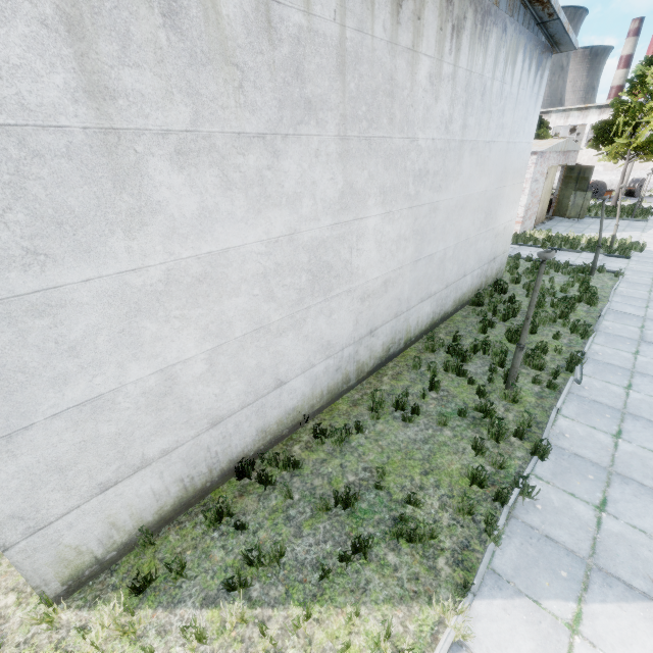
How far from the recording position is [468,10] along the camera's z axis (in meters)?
6.83

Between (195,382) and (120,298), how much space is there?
1.57 m

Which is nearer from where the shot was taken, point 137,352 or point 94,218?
point 94,218

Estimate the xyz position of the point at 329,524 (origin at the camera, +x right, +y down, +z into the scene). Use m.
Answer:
(0.04, 3.04, 5.00)

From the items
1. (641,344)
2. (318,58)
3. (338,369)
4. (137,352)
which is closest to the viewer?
(137,352)

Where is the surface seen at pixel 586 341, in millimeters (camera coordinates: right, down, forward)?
(7599, 433, 9555)

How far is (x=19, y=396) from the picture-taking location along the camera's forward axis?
327 centimetres

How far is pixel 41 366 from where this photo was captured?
3326 mm

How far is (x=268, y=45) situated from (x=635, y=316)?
1328 centimetres

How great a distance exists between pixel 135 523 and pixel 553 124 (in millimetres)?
60062

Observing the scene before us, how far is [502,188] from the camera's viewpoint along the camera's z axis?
36.9ft

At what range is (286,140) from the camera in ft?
15.1

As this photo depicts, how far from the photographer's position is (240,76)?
12.8ft

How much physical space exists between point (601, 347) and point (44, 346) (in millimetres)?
12168

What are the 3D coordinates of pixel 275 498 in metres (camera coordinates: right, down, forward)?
(-0.84, 2.85, 5.42)

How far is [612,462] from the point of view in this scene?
5824mm

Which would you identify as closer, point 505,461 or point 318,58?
point 318,58

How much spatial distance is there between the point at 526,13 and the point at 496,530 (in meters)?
12.3

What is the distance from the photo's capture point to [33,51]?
267 cm

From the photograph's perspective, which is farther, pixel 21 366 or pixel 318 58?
pixel 318 58

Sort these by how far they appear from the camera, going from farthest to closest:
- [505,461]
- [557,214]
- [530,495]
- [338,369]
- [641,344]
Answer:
[557,214]
[641,344]
[338,369]
[505,461]
[530,495]

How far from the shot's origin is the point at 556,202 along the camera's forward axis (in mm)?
27203

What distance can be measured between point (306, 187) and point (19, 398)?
4.40 m
